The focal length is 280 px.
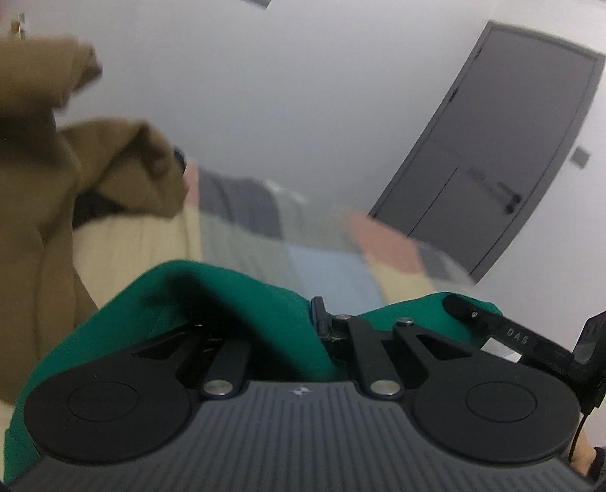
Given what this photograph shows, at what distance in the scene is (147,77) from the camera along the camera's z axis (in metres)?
1.03

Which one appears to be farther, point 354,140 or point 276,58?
point 354,140

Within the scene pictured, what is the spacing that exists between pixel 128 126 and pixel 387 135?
1.68 metres

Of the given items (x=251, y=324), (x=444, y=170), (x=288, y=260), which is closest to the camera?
(x=251, y=324)

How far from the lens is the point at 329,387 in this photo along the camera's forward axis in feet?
0.20

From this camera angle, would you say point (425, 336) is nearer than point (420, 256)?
Yes

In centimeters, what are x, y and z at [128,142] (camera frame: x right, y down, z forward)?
(-21.8, -12.2, 29.3)

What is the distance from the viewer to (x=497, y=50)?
1.25 metres

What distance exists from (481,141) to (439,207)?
502 millimetres

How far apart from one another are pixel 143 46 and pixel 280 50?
66.5cm

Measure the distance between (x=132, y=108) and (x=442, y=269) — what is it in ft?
4.76

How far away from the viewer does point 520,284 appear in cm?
110.7

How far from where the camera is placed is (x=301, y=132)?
1507mm

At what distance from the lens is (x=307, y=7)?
105.0cm

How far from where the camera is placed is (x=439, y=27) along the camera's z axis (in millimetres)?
1259

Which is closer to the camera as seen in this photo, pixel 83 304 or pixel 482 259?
pixel 83 304

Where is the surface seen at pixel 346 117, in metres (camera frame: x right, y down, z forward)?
(0.245, -0.702, 1.531)

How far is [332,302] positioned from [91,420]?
38.0 cm

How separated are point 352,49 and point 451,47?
0.76 m

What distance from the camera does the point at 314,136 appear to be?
5.082 ft

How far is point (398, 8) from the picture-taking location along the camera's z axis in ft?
3.75

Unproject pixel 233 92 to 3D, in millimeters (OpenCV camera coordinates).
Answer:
(-343, -722, 1241)

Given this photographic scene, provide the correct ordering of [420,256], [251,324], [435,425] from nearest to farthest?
1. [435,425]
2. [251,324]
3. [420,256]
